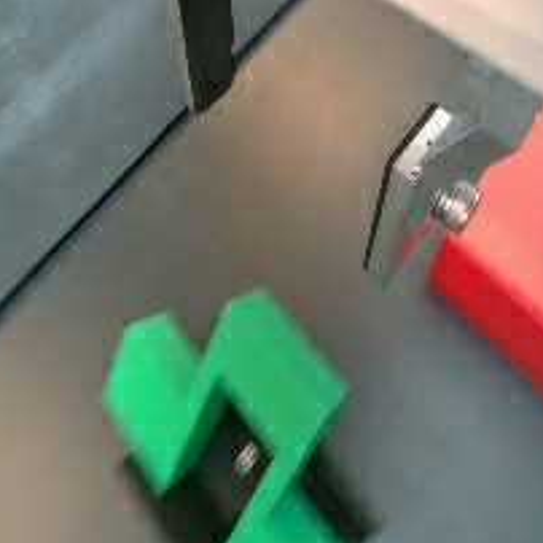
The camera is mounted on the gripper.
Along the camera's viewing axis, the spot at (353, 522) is 25 centimeters out.
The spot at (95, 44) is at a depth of 32 centimeters.
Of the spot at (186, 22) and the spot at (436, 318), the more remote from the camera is the spot at (436, 318).
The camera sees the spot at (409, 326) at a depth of 29 centimeters.
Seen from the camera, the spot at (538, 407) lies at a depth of 27 centimeters.
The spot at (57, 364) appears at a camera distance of 30 centimeters.
